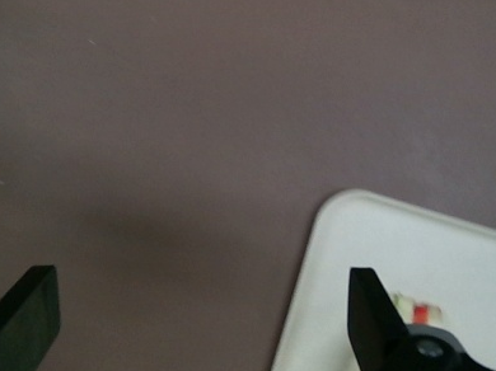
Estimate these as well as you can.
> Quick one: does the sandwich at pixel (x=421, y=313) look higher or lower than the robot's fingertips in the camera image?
The sandwich at pixel (x=421, y=313) is lower in the camera image.
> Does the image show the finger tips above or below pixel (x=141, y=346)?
The finger tips appear above pixel (x=141, y=346) in the image.
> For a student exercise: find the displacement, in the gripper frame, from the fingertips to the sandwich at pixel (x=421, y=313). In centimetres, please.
15.1 centimeters right, 13.6 centimeters down and 19.7 centimeters forward from the fingertips.
